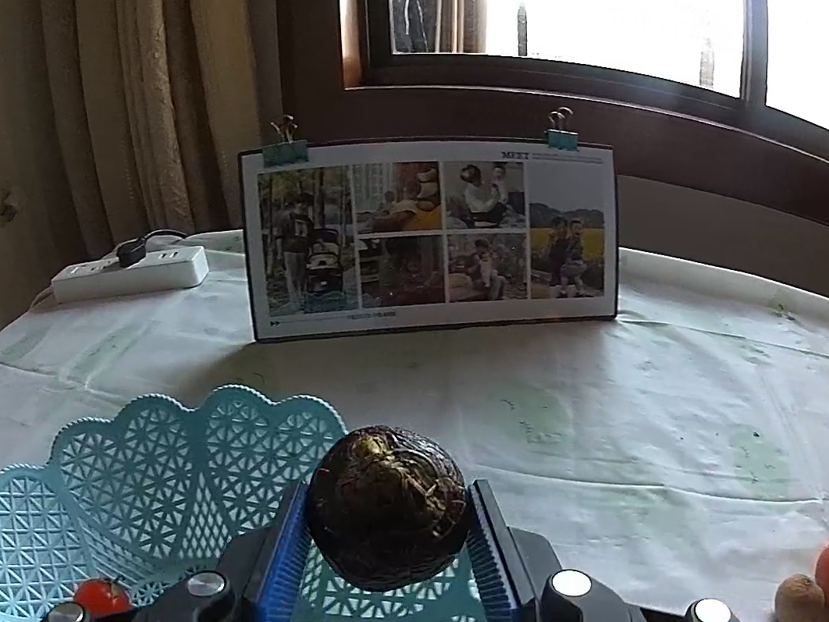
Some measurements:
Sweeping your gaze down the frame from its upper edge, which would you notice first, the white power strip or the dark fruit near (388, 505)?
Answer: the white power strip
To correct an aim that landed on the dark fruit near (388, 505) when the white power strip was the target, which way in the image should it move, right or left?
Answer: left
If the white power strip were picked up and set down right beside the dark fruit near (388, 505), would it have moved mostly away from the camera or toward the camera?
Answer: toward the camera
If the dark fruit near (388, 505) slid steadily leftward across the picture while the white power strip stayed put, would their side-to-side gap shrink at first?
Answer: yes
Is it a mistake to try to cover the photo board near (433, 238) with a cloth cut exactly to the outline of the dark fruit near (388, 505)?
Answer: yes
To stretch a string straight from the camera to one object, which needs the longer string, the white power strip or the dark fruit near (388, 505)?
Answer: the white power strip
